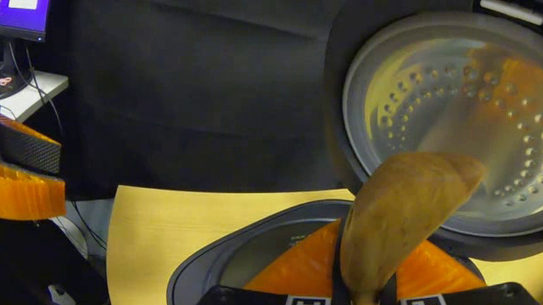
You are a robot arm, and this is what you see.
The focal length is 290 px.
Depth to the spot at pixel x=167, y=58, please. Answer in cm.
69.2
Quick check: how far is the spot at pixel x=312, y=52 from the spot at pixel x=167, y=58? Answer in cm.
41.8
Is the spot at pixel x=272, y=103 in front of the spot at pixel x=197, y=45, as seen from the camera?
no
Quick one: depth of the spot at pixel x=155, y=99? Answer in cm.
75.3
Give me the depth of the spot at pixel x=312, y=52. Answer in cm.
75.4
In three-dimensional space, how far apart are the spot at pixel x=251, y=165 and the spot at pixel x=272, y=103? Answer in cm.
25.6
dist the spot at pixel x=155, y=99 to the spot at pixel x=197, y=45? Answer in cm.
21.2
